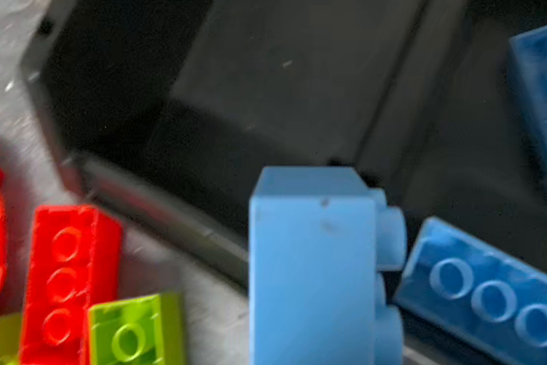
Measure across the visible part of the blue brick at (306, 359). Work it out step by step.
Actual span ≈ 2.4 cm
Opposite edges: (250, 359), (401, 360)
Span in pixels = √((401 - 250)² + (360 - 359)²) = 151 px
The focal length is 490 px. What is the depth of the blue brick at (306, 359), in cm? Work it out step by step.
Depth = focal length · actual span / span in pixels = 490 · 2.4 / 151 = 7.8 cm
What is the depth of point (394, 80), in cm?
14.0
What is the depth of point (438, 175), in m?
0.203
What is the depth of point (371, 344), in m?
0.075
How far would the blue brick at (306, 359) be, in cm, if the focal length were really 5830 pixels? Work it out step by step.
Depth = focal length · actual span / span in pixels = 5830 · 2.4 / 151 = 92.7 cm
